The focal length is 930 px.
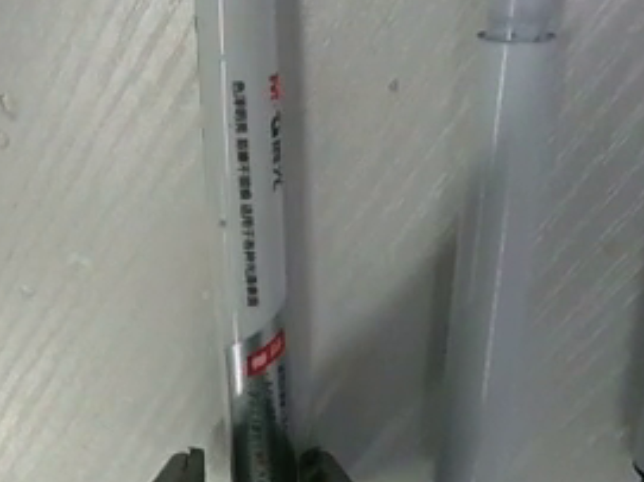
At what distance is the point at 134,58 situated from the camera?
12.8 cm

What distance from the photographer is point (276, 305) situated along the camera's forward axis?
0.13m

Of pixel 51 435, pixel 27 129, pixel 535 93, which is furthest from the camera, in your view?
pixel 51 435

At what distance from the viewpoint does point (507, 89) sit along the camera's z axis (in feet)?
0.37

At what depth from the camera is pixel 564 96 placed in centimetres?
11.6

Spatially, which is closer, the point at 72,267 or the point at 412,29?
the point at 412,29

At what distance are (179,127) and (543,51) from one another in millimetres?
49

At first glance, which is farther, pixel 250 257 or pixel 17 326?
pixel 17 326

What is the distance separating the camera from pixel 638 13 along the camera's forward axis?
0.362ft

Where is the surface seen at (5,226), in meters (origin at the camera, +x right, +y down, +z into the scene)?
(-0.049, -0.002, 0.143)

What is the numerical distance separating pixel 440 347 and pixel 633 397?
2.7 cm

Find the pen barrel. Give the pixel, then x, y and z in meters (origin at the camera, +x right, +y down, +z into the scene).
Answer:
(243, 141), at (-0.010, -0.013, 0.122)

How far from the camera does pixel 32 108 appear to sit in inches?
5.29

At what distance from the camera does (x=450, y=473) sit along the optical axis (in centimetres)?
13.3

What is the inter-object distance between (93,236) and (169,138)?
2.1 cm

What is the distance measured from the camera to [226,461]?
150mm

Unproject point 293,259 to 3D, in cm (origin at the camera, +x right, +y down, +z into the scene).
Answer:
(-0.4, 0.3, 13.3)

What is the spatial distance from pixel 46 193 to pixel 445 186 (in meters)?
0.06
